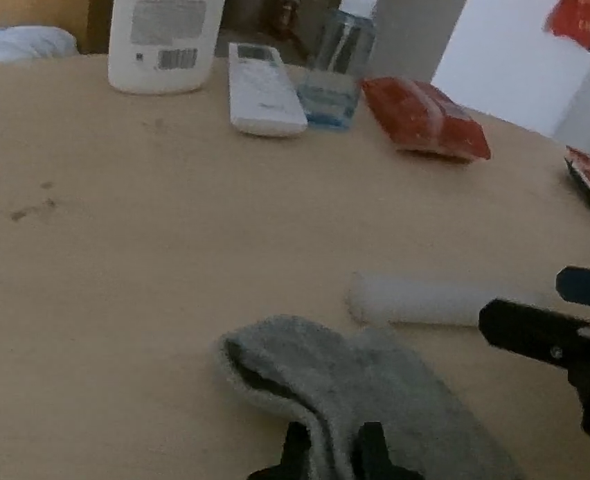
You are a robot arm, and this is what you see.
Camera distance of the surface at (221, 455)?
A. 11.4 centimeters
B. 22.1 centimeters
A
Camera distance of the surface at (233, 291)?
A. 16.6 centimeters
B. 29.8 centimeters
A
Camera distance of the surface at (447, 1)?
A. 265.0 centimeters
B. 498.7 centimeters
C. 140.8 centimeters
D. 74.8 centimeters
C
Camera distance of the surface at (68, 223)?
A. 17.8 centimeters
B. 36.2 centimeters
A
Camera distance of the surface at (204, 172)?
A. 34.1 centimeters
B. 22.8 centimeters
B
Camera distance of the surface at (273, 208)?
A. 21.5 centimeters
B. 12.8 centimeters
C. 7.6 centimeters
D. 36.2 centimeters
A
